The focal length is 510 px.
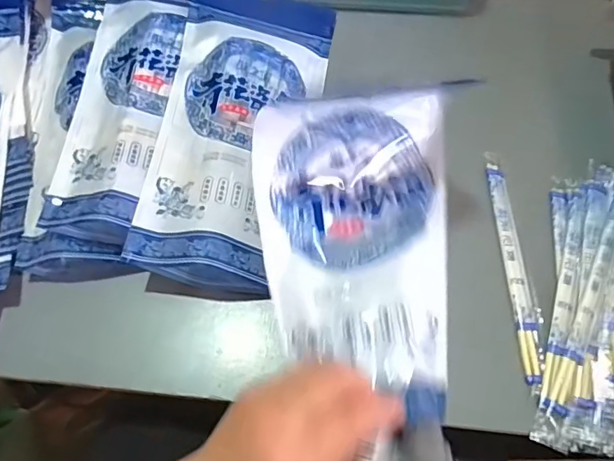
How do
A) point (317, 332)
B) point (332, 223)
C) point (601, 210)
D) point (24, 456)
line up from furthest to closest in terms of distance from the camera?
point (24, 456) > point (601, 210) > point (332, 223) > point (317, 332)

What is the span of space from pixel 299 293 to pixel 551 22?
416mm

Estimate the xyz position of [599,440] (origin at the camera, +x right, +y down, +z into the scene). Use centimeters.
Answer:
(21.2, 15.2, 36.6)

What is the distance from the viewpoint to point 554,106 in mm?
520

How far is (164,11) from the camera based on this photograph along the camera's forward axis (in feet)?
1.662

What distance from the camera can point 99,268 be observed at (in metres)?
0.443

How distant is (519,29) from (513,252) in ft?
0.894

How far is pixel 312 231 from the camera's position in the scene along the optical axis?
37.1 cm

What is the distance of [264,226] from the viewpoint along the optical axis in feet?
1.197

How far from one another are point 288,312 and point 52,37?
1.295ft

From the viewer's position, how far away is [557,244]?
0.429 m

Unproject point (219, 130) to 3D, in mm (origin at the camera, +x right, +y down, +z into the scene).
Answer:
(-76, -86, 438)

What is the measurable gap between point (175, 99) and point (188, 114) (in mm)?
19

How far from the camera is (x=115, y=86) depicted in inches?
18.71

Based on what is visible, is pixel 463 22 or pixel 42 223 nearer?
pixel 42 223

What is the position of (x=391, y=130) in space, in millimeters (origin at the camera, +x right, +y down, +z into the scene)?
(65, -77, 391)

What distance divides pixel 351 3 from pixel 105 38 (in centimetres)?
25.5

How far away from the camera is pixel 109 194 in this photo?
0.400 meters

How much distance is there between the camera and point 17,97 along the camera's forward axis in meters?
0.483

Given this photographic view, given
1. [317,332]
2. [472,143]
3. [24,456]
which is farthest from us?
[24,456]

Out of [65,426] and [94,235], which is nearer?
[94,235]

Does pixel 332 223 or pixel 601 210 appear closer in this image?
pixel 332 223
